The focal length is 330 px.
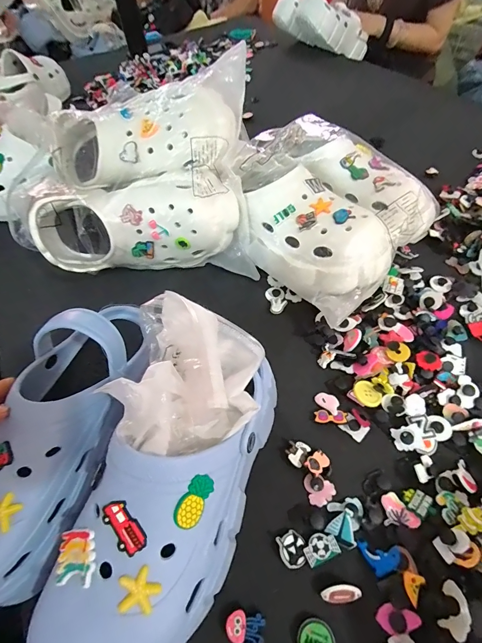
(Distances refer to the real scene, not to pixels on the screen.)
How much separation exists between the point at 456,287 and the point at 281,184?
0.257 metres

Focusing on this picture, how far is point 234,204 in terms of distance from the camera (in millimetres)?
417

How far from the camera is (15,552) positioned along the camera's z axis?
23.6 centimetres

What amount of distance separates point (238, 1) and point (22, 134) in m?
1.544

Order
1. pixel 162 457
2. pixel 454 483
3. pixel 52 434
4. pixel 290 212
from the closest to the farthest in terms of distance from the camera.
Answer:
pixel 162 457 → pixel 52 434 → pixel 454 483 → pixel 290 212

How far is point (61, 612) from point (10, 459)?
10.6cm

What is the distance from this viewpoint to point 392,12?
102.6cm

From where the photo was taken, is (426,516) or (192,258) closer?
(426,516)

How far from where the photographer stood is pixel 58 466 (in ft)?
0.844

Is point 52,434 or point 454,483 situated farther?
point 454,483

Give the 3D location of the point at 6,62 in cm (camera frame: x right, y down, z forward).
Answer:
(-62.8, -69.5, 89.5)

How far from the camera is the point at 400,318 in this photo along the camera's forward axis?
1.312 feet

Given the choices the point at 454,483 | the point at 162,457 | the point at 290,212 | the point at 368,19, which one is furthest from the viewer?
the point at 368,19

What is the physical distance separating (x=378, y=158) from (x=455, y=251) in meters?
0.167

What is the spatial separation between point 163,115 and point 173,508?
0.423m

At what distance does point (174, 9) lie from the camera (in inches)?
56.47

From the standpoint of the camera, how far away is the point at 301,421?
1.118 feet

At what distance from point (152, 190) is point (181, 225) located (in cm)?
5.8

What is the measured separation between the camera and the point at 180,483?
22.4cm

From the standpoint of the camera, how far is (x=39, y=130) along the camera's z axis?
0.542 m

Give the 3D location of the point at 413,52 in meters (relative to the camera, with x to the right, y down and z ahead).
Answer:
(0.532, -0.831, 1.033)

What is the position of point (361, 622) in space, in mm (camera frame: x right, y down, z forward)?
(89, 225, 249)

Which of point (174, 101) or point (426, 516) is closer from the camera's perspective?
point (426, 516)
